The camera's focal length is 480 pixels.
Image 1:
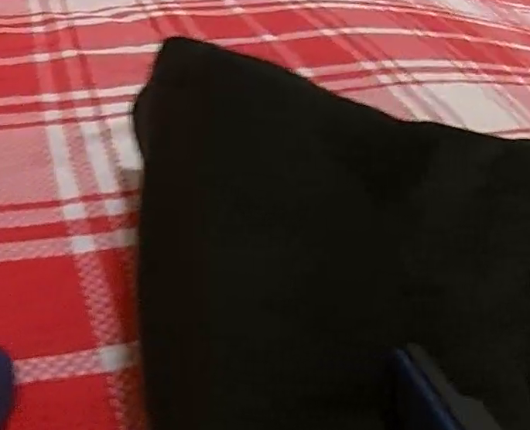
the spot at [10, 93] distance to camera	180 mm
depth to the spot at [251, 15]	280 mm
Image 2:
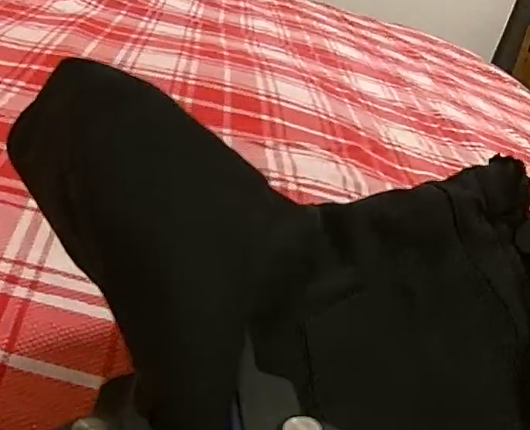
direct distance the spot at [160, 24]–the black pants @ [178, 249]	613 mm
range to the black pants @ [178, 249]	104 mm
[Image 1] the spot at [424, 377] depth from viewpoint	102 mm
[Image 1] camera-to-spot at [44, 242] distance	133 mm
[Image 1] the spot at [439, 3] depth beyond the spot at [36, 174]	223 mm
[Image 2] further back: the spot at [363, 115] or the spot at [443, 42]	the spot at [443, 42]
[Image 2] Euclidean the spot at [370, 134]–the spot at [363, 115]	54 mm
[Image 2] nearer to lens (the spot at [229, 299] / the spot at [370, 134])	the spot at [229, 299]
